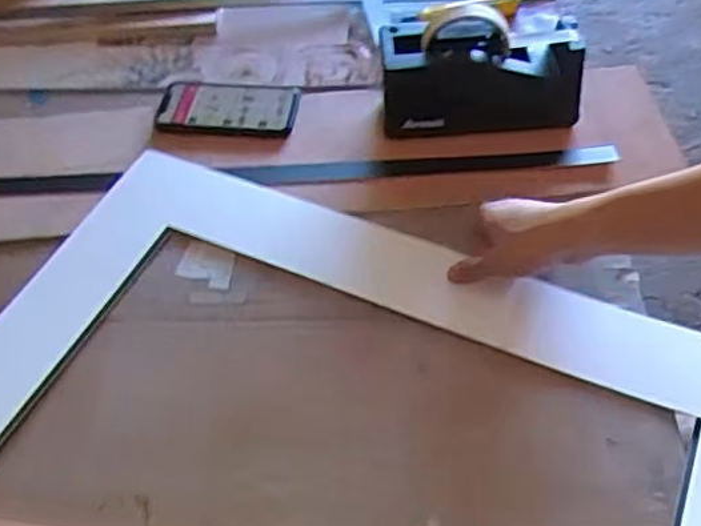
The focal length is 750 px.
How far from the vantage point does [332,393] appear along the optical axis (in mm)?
621

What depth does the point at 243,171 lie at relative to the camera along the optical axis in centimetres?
76.9

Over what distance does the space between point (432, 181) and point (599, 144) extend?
0.570ft

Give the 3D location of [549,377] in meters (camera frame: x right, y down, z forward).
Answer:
(0.163, 0.094, 0.613)

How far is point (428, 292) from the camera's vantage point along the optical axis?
0.66 metres

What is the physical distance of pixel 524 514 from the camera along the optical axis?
548 mm

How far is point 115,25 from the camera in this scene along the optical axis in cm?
91.9

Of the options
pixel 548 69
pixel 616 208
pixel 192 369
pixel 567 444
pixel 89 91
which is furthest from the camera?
pixel 89 91

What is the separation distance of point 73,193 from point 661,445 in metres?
0.59

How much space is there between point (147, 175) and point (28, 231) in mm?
128

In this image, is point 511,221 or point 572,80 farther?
point 572,80

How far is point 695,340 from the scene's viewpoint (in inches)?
24.20

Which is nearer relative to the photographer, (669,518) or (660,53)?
(669,518)

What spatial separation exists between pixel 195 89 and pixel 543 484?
548mm

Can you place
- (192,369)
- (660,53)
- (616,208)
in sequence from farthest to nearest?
1. (660,53)
2. (192,369)
3. (616,208)

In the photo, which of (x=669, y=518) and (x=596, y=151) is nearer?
(x=669, y=518)

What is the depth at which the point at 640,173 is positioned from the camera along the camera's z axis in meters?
0.73

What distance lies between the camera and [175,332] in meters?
0.66

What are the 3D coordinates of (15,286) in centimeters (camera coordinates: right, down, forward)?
(-31.5, 2.3, 71.0)

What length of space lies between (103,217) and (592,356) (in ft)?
1.54

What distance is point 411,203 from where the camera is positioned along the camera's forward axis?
731 mm

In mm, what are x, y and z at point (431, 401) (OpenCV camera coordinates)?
(66, 113, 610)

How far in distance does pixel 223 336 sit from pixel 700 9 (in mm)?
2033
